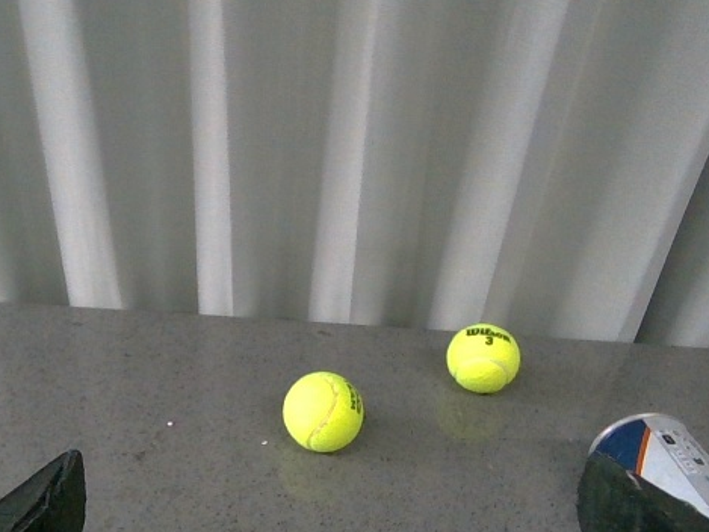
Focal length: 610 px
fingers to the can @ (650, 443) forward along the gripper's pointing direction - 0.224 metres
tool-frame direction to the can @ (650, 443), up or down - down
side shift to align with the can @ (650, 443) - right 0.235 metres
